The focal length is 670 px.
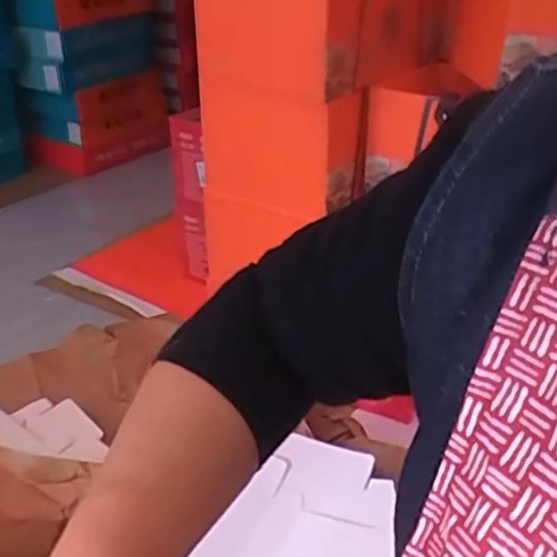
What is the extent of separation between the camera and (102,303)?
1.549 metres

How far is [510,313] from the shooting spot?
0.667 feet

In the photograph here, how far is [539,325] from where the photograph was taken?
0.649ft

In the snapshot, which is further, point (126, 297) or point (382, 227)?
point (126, 297)

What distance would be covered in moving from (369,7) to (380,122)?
0.523ft

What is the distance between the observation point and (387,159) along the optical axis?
1006 mm

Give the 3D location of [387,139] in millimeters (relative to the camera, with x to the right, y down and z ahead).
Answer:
(163, -208, 994)

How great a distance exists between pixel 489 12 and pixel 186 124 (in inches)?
25.36

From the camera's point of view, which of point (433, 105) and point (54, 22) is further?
point (54, 22)

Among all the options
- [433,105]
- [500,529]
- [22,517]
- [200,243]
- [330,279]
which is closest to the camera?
[500,529]

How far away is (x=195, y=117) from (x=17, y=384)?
63.9cm

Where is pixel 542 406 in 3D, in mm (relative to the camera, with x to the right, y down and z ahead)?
(76, 37, 191)

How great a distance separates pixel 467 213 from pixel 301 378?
15.3cm

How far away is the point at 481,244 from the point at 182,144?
1269 mm

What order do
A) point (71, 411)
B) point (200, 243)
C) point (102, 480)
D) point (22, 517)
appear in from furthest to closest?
point (200, 243) > point (71, 411) > point (22, 517) > point (102, 480)

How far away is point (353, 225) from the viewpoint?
32.6cm

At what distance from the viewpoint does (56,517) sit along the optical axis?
0.839 metres

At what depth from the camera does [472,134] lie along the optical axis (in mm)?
242

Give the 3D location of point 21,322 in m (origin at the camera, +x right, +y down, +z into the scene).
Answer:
(-0.558, 0.096, 1.443)

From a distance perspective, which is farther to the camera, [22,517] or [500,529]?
[22,517]

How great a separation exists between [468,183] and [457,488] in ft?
0.337

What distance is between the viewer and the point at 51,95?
6.590 ft

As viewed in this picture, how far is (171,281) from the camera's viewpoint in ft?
5.570
